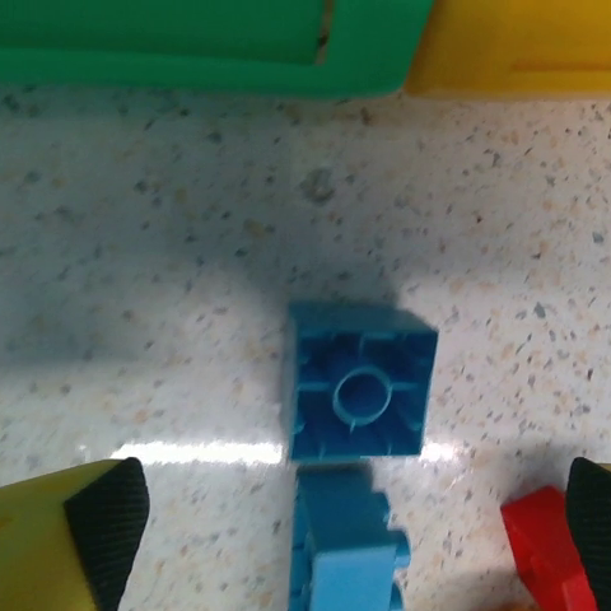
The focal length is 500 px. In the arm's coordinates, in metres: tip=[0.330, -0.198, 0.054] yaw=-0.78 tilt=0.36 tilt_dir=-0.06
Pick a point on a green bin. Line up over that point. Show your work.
Green bin: at (171, 43)
Where the gripper would land: (331, 433)
Error right in the image ≈ -0.028 m
Error up in the image ≈ 0.077 m
Image right, in the arm's axes = (cos(yaw), sin(yaw)) = (cos(-0.78), sin(-0.78)) = (0.711, -0.703)
Image up, in the arm's axes = (-sin(yaw), cos(yaw)) = (0.703, 0.711)
Move = error right * image right + error up * image up = -0.028 * (0.711, -0.703) + 0.077 * (0.703, 0.711) = (0.034, 0.074) m
Goal = tip + move = (0.330, -0.198) + (0.034, 0.074) = (0.364, -0.124) m
Distance to move = sqrt(0.034^2 + 0.074^2) = 0.081 m
Lined up already (within 0.02 m)? 0.081 >= 0.02, so no
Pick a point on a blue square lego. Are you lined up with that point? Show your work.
Blue square lego: at (360, 397)
Where the gripper would land: (331, 433)
Error right in the image ≈ 0.007 m
Error up in the image ≈ 0.008 m
Image right, in the arm's axes = (cos(yaw), sin(yaw)) = (cos(-0.78), sin(-0.78)) = (0.711, -0.703)
Image up, in the arm's axes = (-sin(yaw), cos(yaw)) = (0.703, 0.711)
Move = error right * image right + error up * image up = 0.007 * (0.711, -0.703) + 0.008 * (0.703, 0.711) = (0.011, 0.001) m
Goal = tip + move = (0.330, -0.198) + (0.011, 0.001) = (0.341, -0.197) m
Distance to move = sqrt(0.011^2 + 0.001^2) = 0.011 m
Lined up (within 0.02 m)? 0.011 < 0.02, so yes
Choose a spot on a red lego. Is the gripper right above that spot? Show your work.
Red lego: at (550, 561)
Where the gripper would land: (331, 433)
Error right in the image ≈ 0.061 m
Error up in the image ≈ -0.046 m
Image right, in the arm's axes = (cos(yaw), sin(yaw)) = (cos(-0.78), sin(-0.78)) = (0.711, -0.703)
Image up, in the arm's axes = (-sin(yaw), cos(yaw)) = (0.703, 0.711)
Move = error right * image right + error up * image up = 0.061 * (0.711, -0.703) + (-0.046) * (0.703, 0.711) = (0.011, -0.076) m
Goal = tip + move = (0.330, -0.198) + (0.011, -0.076) = (0.341, -0.274) m
Distance to move = sqrt(0.011^2 + (-0.076)^2) = 0.077 m
Lined up (within 0.02 m)? 0.077 >= 0.02, so no
